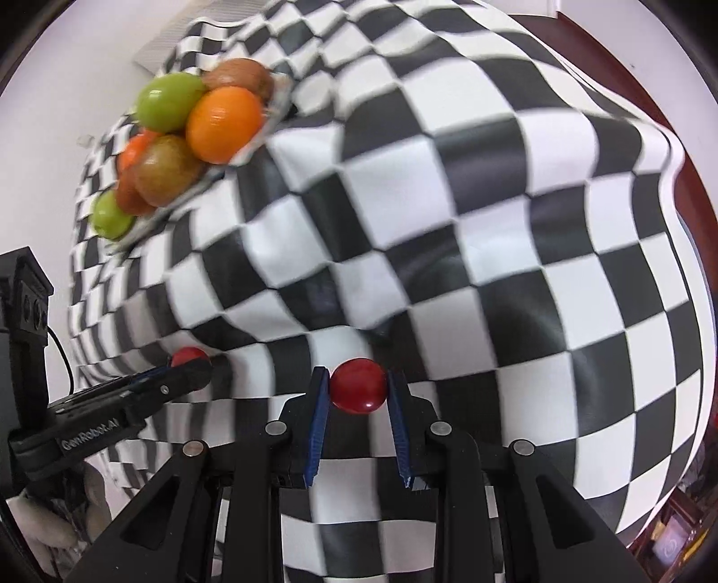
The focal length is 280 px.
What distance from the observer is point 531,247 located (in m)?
0.124

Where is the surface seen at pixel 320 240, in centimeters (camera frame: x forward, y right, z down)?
(14.6, -1.9, -3.4)

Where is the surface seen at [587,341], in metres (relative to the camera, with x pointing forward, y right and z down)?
(0.105, 0.119, 0.019)

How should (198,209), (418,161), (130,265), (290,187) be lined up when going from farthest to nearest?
(130,265) → (198,209) → (290,187) → (418,161)

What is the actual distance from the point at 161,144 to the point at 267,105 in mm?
94

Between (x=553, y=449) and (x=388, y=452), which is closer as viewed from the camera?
(x=553, y=449)

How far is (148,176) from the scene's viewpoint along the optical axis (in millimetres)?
162

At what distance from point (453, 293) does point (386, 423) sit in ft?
0.275

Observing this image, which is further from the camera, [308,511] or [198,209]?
[198,209]

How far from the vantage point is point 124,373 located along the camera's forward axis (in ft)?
0.727

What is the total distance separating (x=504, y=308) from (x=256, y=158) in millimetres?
165

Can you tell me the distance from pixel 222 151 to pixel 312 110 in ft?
0.234

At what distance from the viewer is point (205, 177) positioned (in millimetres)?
181

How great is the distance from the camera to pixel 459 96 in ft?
0.303

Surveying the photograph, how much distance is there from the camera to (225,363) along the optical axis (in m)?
0.215

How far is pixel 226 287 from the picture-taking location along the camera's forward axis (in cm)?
16.1

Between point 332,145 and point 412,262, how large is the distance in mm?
75

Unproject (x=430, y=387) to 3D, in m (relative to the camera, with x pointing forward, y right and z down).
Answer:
(0.151, 0.042, 0.048)

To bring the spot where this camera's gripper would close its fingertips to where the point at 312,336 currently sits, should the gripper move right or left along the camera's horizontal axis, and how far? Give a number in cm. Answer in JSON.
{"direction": "left", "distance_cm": 3.1}

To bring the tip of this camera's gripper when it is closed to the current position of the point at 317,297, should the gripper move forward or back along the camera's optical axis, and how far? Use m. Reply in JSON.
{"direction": "forward", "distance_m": 0.039}

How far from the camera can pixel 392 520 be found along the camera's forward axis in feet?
0.411

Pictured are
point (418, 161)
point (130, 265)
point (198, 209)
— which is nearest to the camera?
point (418, 161)

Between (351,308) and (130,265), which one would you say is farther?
(130,265)

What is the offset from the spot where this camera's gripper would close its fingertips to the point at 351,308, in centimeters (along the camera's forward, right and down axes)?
(3.8, -0.4, -3.4)

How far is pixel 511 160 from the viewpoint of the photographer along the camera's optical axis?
3.66 inches

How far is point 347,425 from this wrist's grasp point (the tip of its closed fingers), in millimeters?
49

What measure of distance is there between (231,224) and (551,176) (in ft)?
0.579
